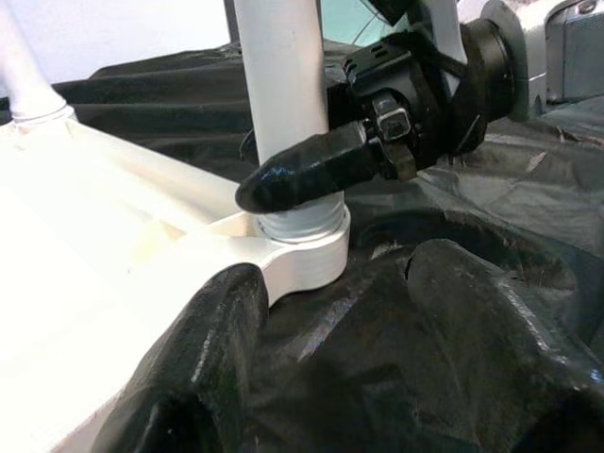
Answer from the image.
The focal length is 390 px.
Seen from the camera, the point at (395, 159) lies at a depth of 16.4 cm.
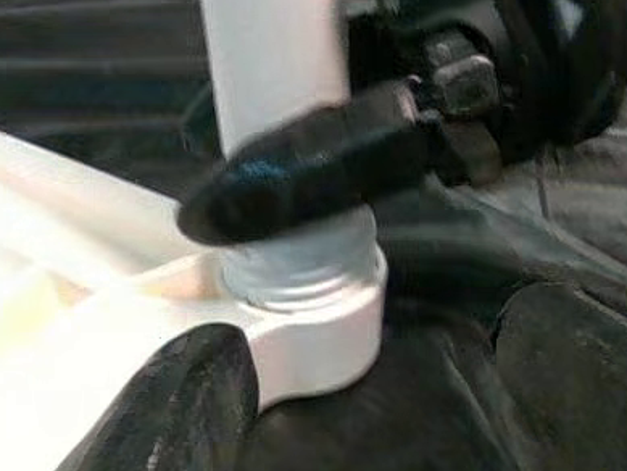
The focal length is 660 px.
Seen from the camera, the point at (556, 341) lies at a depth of 8.5 cm.
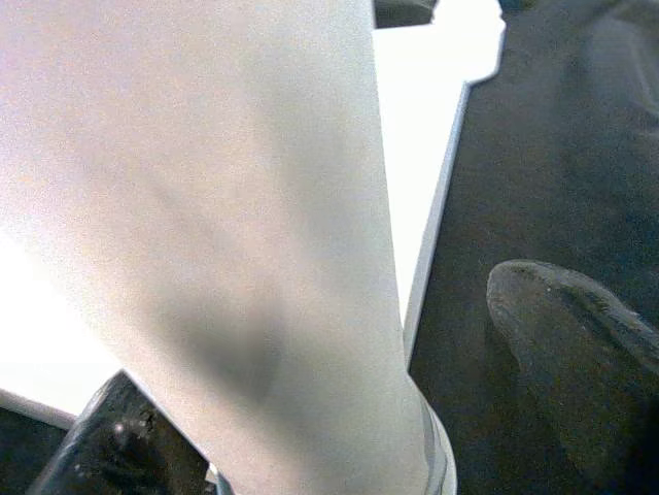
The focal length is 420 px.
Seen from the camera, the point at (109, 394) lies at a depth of 6.9 cm.
